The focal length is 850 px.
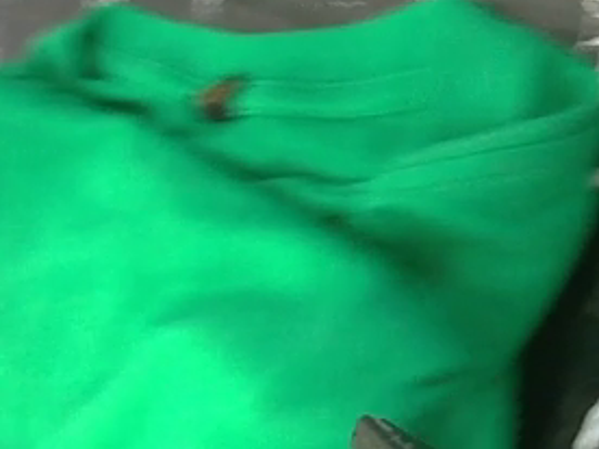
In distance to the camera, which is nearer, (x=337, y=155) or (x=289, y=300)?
(x=289, y=300)

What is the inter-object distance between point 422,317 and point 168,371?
0.073 metres

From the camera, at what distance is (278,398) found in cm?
20.5

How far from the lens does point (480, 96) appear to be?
0.675ft

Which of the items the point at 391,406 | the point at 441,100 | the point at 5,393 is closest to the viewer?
the point at 391,406

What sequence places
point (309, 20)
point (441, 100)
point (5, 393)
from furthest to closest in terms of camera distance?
point (5, 393) → point (309, 20) → point (441, 100)

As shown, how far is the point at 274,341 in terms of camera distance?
0.684 ft

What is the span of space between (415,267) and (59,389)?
5.22 inches

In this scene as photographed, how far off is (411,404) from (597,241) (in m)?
0.053

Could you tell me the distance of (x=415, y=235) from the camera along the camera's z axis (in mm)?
203

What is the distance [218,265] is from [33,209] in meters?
0.093

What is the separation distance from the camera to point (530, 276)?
19.4 centimetres

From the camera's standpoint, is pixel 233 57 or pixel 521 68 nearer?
pixel 521 68

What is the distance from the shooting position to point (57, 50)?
0.301m

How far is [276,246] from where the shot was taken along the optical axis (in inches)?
8.54

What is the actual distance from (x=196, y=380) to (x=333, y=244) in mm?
51

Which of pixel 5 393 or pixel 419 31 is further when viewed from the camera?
pixel 5 393

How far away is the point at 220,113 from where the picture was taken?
0.853 ft

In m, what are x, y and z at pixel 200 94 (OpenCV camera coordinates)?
(-0.031, -0.040, 0.265)

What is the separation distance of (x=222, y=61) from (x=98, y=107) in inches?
1.91

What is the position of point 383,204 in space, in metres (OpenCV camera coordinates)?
(0.019, -0.004, 0.209)

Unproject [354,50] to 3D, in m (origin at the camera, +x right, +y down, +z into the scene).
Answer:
(0.013, -0.045, 0.233)

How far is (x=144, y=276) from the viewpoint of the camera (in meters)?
0.243
